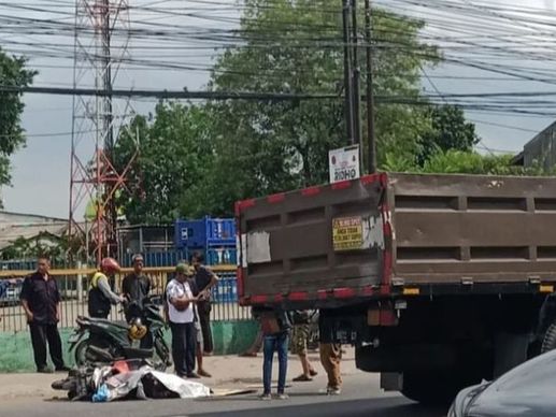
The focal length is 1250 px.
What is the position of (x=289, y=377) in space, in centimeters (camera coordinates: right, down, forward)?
(17, 244, 1800)

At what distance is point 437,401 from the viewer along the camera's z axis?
538 inches

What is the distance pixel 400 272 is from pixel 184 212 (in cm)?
5159

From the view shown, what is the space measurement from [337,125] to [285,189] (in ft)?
13.5

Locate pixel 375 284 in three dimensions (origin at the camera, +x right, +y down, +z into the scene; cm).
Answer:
(90, 70, 1149)

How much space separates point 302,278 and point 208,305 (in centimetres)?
760

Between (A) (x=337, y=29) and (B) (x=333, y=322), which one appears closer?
(B) (x=333, y=322)

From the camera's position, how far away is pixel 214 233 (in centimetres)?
3905

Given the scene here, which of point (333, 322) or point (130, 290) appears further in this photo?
point (130, 290)

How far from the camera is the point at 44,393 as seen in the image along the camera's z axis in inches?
658

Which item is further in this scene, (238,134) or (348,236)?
(238,134)

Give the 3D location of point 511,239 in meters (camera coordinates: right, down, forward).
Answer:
(2.26, 0.30, 12.13)

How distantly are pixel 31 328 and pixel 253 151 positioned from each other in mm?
31466

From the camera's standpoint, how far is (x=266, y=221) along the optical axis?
1319cm

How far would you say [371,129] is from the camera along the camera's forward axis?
29.2m

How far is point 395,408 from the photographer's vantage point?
45.3 feet

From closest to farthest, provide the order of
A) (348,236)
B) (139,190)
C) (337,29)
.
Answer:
(348,236), (337,29), (139,190)

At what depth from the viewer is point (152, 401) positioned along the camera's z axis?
15338mm

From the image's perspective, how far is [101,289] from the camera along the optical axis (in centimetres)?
1834

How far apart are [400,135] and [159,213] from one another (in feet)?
92.1

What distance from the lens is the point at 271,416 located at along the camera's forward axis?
13391 millimetres

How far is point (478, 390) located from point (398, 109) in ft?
145

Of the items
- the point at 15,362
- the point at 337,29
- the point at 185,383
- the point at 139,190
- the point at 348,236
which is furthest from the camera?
the point at 139,190
